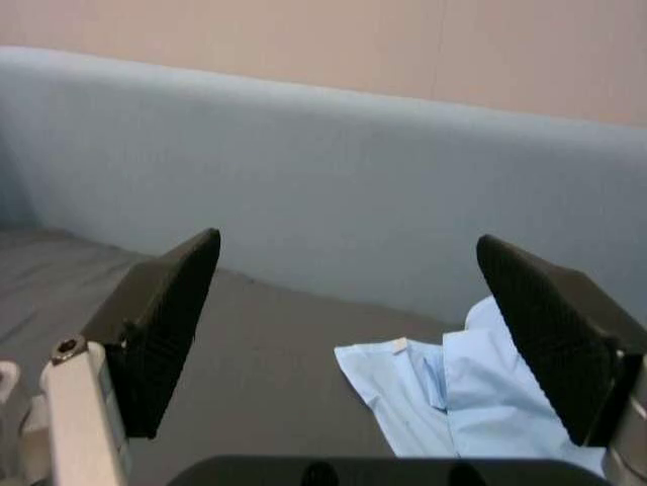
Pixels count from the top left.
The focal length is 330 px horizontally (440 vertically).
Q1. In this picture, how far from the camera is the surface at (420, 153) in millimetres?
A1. 700 millimeters

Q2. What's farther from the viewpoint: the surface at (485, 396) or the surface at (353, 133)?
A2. the surface at (353, 133)

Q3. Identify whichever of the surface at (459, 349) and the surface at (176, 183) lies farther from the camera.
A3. the surface at (176, 183)

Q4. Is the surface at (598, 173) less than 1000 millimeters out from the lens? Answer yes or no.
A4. yes

